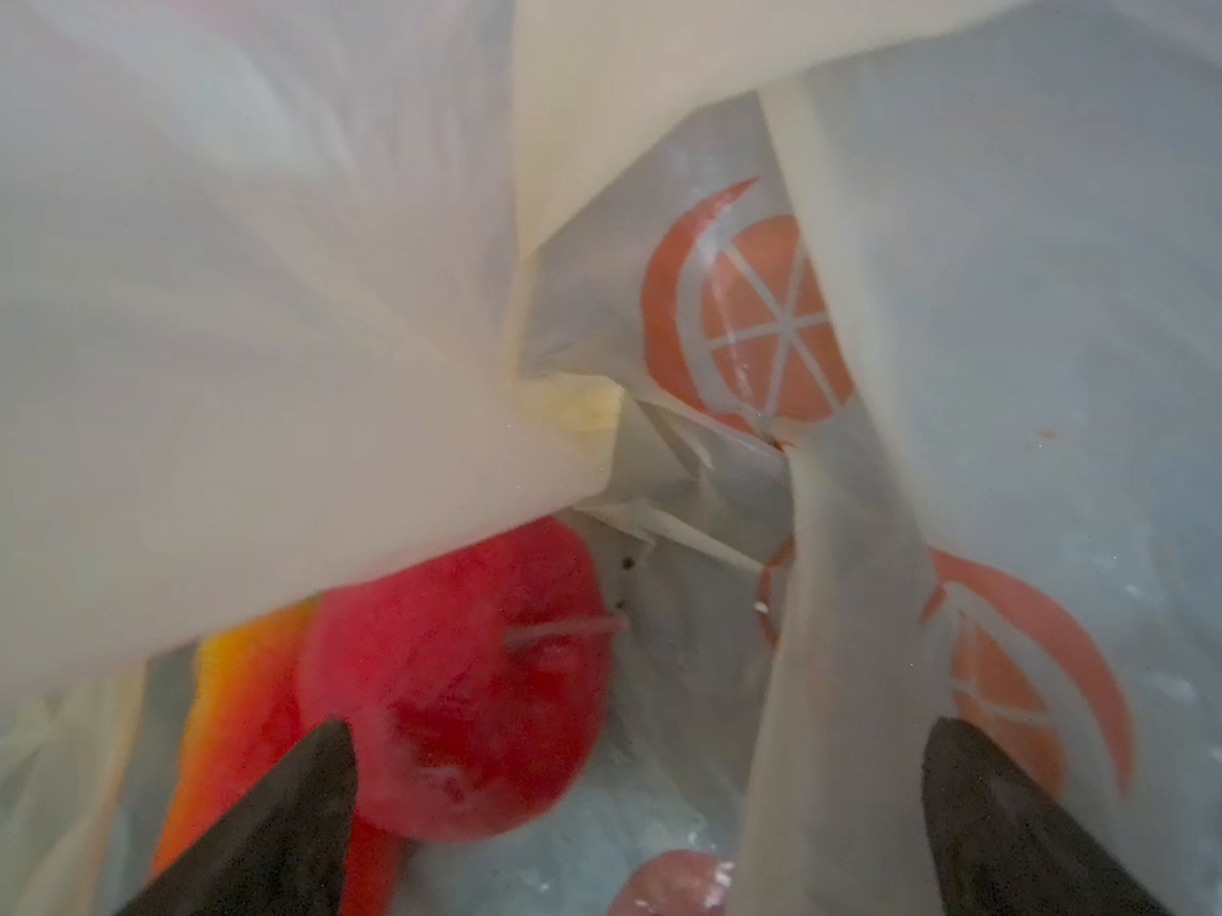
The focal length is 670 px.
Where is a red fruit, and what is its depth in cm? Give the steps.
Location: (668, 906)
Edge pixels: (615, 898), (725, 898)
Size in the image = 725 - 615 = 110 px
Actual size ≈ 2.3 cm
Distance = focal length × actual size / size in the image = 670 × 2.3 / 110 = 14.0 cm
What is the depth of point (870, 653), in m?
0.14
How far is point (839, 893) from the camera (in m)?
0.13
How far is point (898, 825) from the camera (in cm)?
13.0
